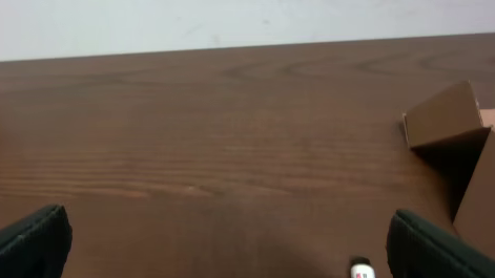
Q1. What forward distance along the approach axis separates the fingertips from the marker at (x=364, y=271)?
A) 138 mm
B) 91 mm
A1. B

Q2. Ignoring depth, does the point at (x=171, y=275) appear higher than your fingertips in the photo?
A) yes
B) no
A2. B

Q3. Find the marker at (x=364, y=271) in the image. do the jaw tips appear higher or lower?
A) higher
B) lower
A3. A

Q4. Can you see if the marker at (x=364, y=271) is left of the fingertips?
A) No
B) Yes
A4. A

